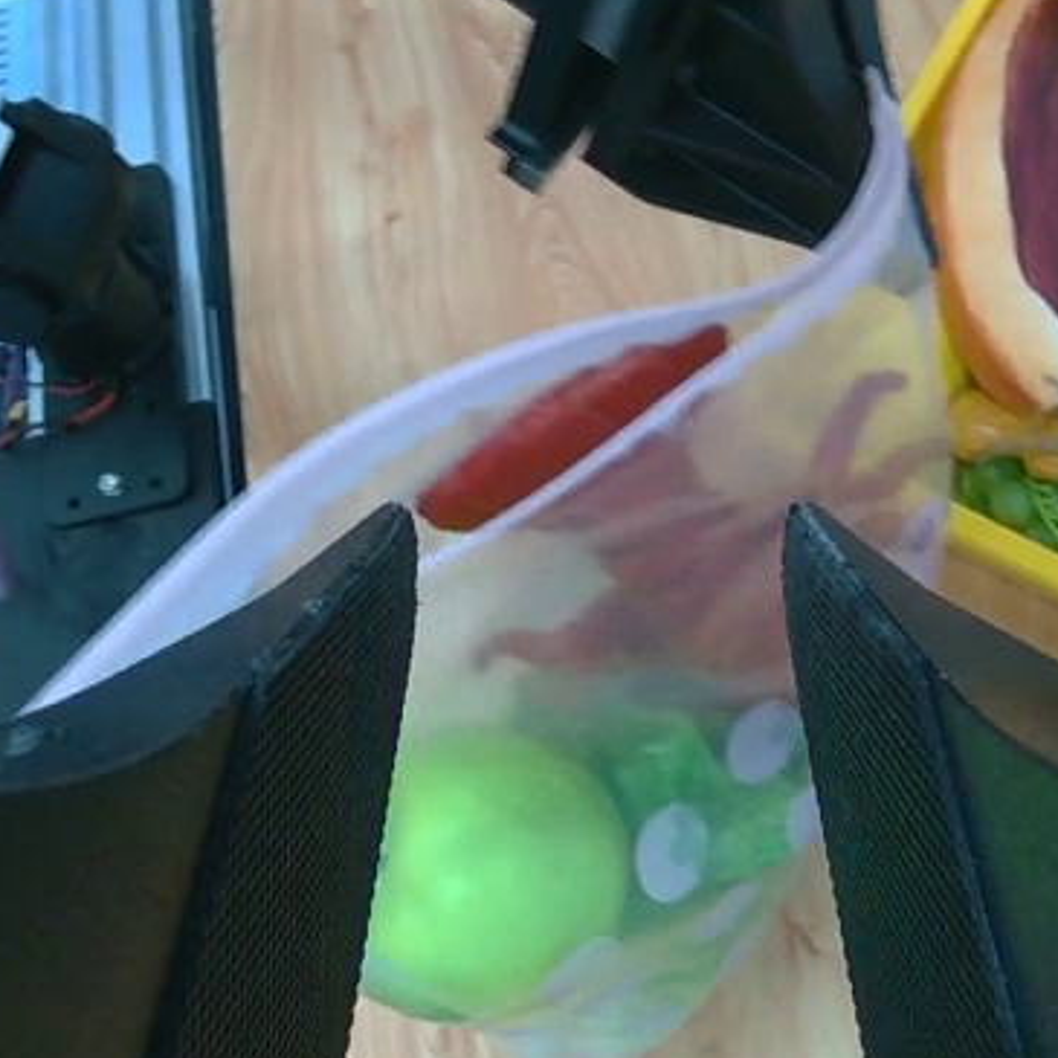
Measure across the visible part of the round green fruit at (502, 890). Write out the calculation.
Real size ≈ 7.2 cm
Edge pixels: (485, 1013), (524, 735)
Apparent size = √((524 - 485)² + (1013 - 735)²) = 281 px
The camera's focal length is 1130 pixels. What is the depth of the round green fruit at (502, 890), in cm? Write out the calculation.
Depth = focal length × real size / apparent size = 1130 × 7.2 / 281 = 29.0 cm
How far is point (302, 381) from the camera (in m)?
0.562
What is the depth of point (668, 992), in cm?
34.7
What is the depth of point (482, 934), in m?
0.269
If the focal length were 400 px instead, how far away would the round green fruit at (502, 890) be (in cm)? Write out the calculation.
Depth = focal length × real size / apparent size = 400 × 7.2 / 281 = 10.2 cm
